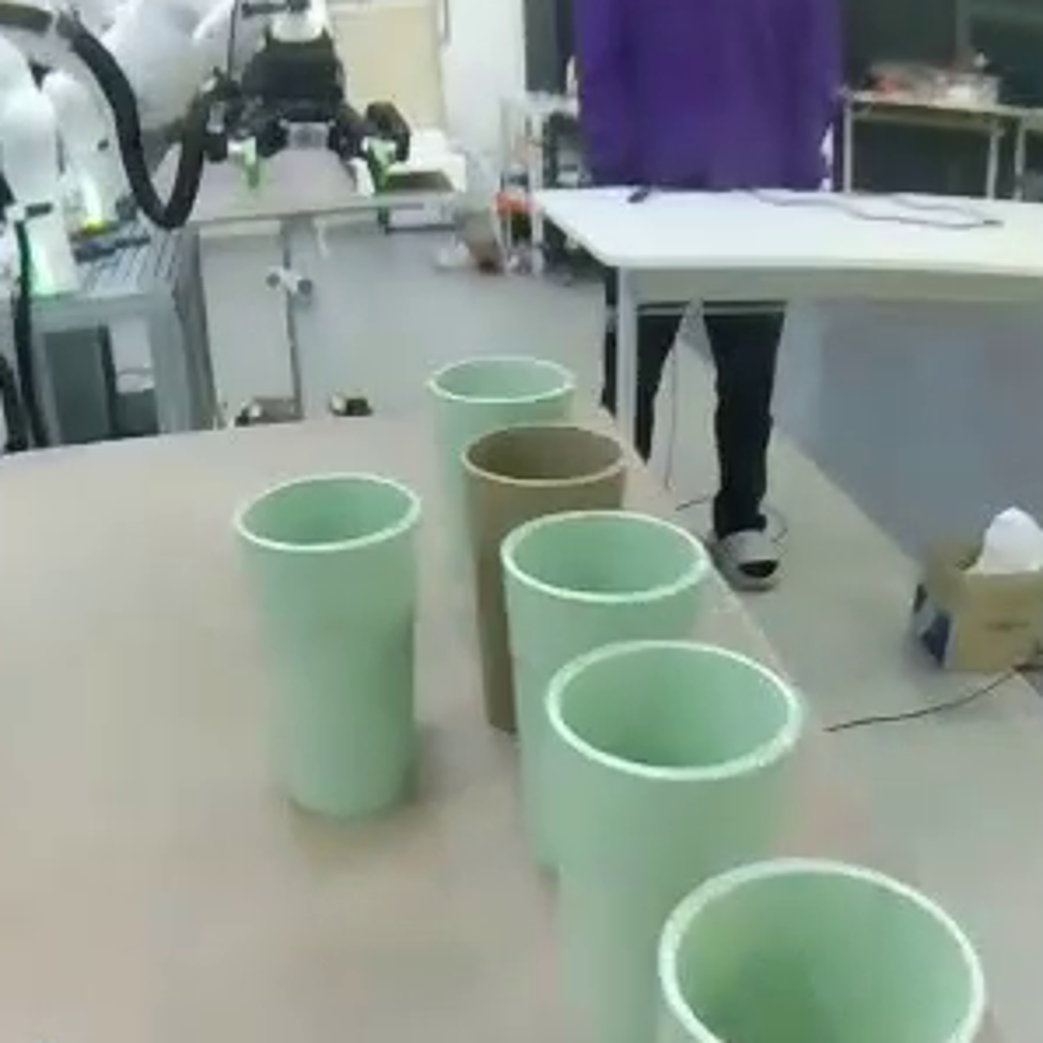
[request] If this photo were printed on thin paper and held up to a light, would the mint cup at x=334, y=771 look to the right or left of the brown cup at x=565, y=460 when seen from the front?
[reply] Left.
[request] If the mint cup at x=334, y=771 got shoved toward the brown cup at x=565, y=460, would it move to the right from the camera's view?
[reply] Yes.
